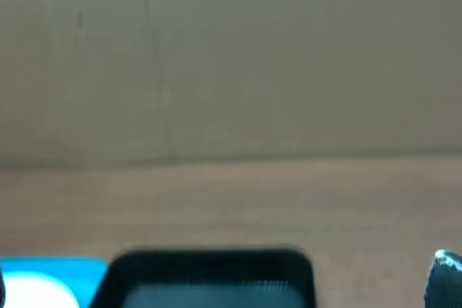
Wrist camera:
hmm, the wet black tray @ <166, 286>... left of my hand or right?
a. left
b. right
a

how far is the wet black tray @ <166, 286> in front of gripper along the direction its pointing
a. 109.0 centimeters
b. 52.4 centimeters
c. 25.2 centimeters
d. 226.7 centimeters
c

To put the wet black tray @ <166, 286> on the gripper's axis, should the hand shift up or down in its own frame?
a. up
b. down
b

